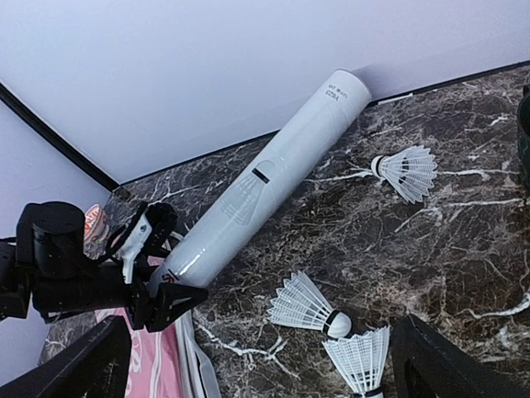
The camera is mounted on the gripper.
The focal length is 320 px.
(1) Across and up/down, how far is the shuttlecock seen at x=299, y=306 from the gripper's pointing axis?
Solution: right 3.8 cm, down 15.2 cm
